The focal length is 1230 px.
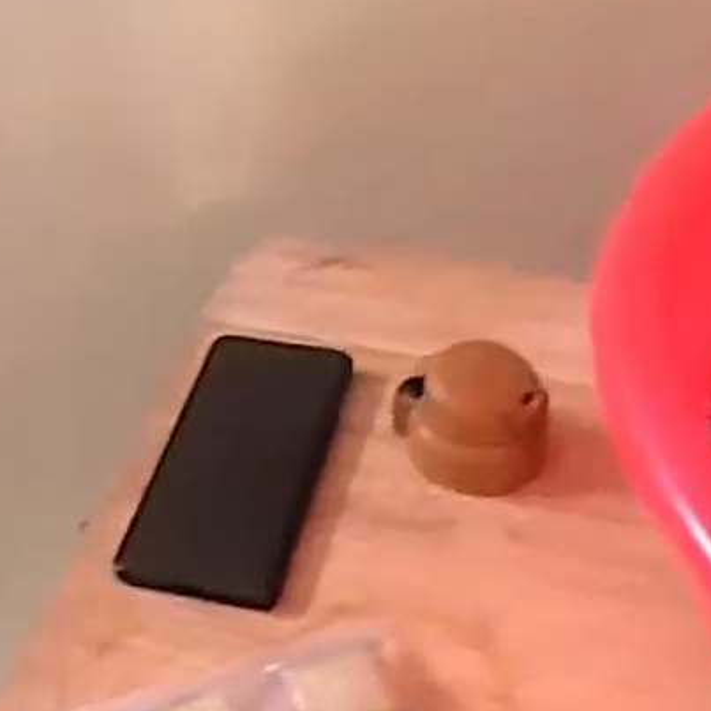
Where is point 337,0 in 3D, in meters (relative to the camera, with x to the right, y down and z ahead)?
(-0.012, -0.222, 0.799)

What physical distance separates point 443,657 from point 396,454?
122 millimetres

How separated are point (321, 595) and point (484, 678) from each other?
0.082 metres

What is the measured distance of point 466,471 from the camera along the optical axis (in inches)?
22.64

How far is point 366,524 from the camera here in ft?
1.853

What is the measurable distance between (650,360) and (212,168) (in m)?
0.492

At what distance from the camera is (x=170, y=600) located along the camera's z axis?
0.531 meters

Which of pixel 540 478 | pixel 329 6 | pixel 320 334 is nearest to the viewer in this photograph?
pixel 540 478

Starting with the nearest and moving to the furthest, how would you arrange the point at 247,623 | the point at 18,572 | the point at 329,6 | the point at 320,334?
the point at 247,623 < the point at 320,334 < the point at 329,6 < the point at 18,572

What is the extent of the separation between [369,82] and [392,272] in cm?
17.3

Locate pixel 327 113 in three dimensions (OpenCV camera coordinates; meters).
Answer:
(-0.020, -0.158, 0.826)

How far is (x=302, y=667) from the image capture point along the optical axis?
1.611 feet

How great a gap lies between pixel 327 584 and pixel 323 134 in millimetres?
382

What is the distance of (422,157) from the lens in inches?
33.02

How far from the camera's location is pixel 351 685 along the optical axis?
48.2 cm

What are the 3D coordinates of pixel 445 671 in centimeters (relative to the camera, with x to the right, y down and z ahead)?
(3.7, 12.8, 49.5)

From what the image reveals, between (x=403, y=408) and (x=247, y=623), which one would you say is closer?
(x=247, y=623)

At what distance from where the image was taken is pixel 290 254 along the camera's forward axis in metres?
0.717

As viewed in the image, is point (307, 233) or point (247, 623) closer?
point (247, 623)

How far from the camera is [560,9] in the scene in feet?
2.662

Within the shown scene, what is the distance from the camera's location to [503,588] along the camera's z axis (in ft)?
1.751

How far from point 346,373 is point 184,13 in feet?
0.991

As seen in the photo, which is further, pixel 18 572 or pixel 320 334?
pixel 18 572
